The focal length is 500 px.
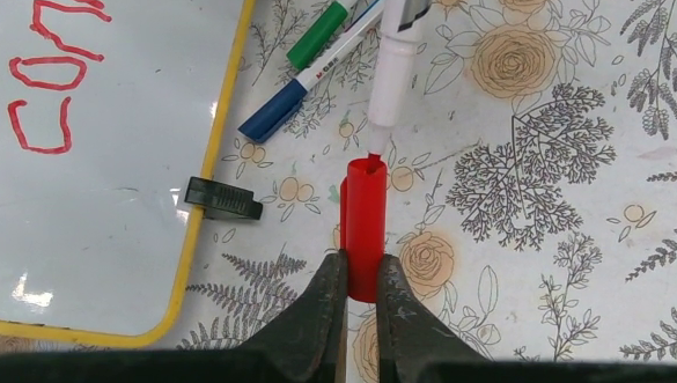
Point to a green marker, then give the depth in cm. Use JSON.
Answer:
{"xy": [336, 20], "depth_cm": 27.4}

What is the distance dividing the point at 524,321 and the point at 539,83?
109 mm

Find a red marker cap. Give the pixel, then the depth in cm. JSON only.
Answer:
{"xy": [363, 218], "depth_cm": 13.3}

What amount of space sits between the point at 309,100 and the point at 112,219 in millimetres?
115

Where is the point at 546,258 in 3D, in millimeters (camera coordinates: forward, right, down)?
(205, 89, 29)

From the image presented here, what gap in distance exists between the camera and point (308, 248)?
24.9cm

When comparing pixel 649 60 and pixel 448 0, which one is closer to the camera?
pixel 649 60

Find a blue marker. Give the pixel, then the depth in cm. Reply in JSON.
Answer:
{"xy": [299, 90], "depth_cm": 26.9}

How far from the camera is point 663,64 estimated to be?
0.689 feet

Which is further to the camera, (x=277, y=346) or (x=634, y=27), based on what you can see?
(x=634, y=27)

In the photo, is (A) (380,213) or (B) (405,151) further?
(B) (405,151)

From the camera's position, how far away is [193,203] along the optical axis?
0.240m

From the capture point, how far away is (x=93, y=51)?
9.60 inches

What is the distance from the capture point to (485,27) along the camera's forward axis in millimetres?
248

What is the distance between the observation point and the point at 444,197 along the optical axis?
9.05 inches

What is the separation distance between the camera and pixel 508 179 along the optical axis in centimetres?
22.1

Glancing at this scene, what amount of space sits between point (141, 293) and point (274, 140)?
102 millimetres

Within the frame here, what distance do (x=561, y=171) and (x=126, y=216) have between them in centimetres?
20.0

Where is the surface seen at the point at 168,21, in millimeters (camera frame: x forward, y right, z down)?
(261, -87, -87)

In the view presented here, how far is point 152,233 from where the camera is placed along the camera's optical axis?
243 millimetres
